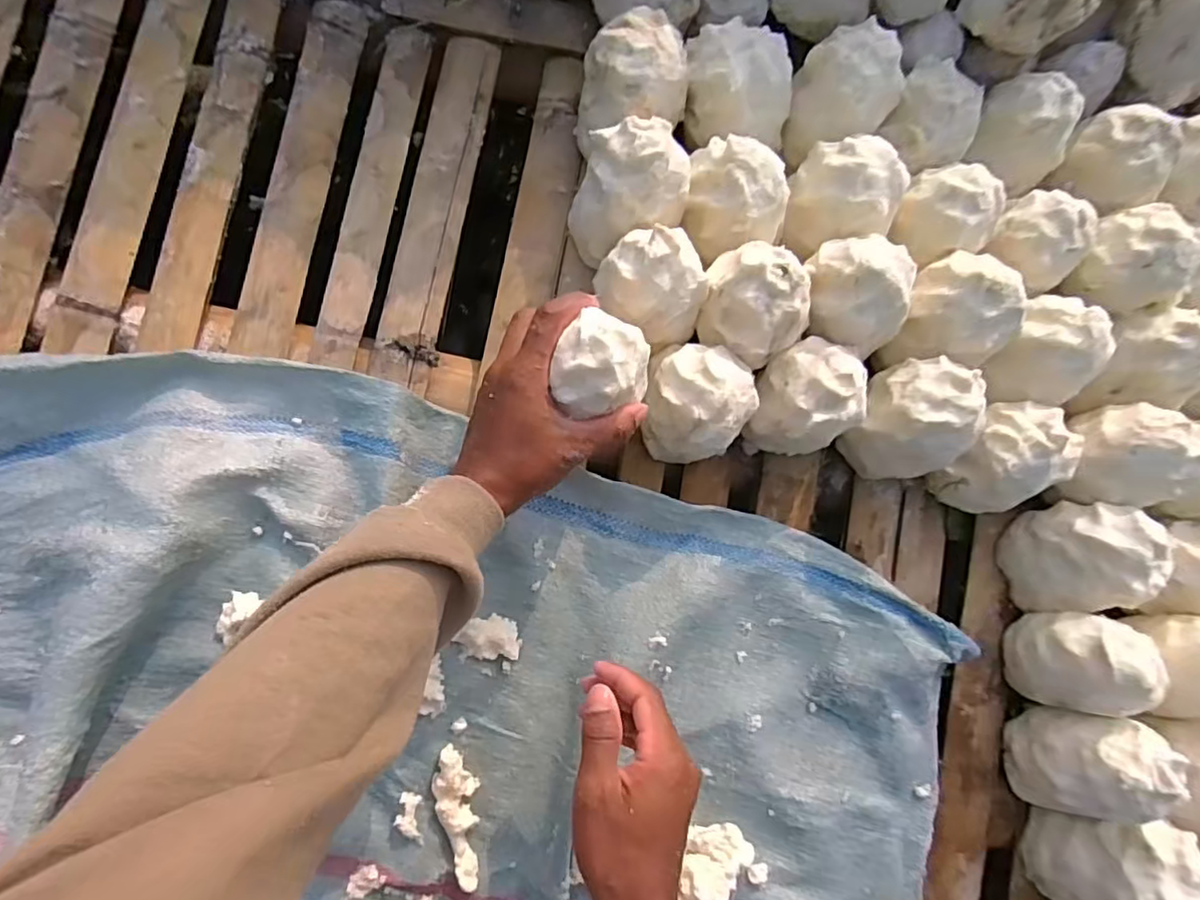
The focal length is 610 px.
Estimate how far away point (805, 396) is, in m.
0.450
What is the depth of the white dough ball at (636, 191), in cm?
49.6
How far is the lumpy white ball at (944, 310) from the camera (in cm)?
48.7
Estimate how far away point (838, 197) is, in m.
0.458
